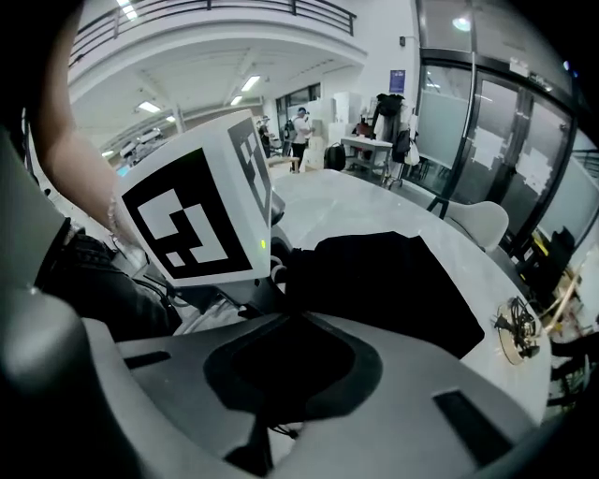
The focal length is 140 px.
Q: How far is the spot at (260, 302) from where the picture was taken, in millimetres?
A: Depth: 111 millimetres.
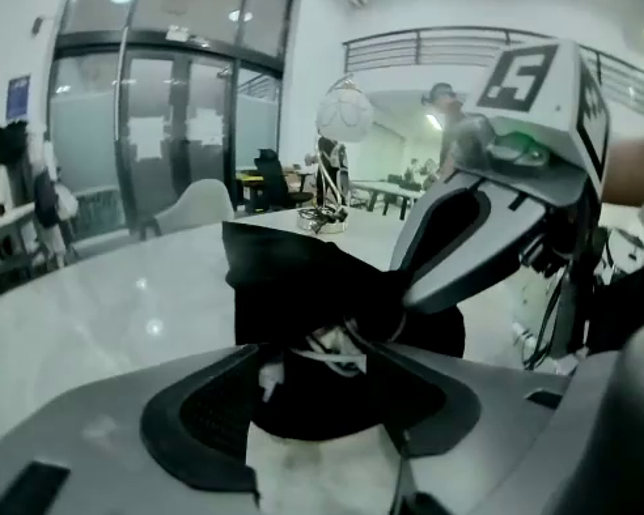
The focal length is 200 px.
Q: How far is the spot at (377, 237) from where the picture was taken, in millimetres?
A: Depth: 535 millimetres.
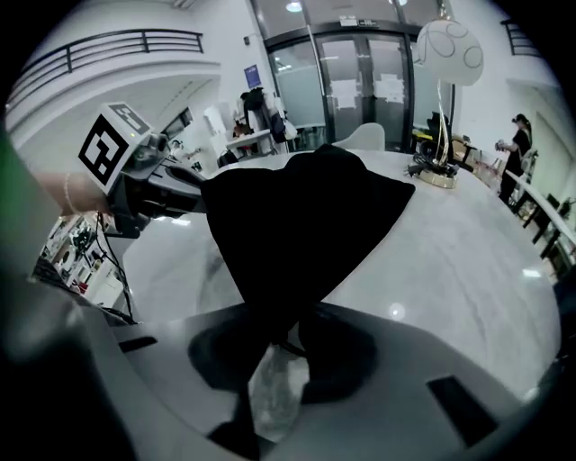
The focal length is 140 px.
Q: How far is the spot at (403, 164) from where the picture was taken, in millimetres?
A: Depth: 302 millimetres.
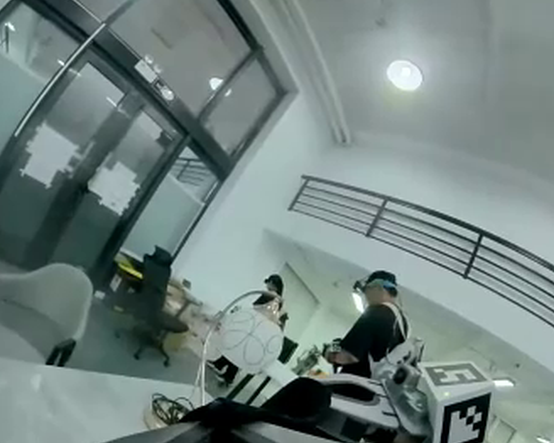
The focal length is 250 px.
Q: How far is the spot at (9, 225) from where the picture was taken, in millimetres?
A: Depth: 1781 millimetres.
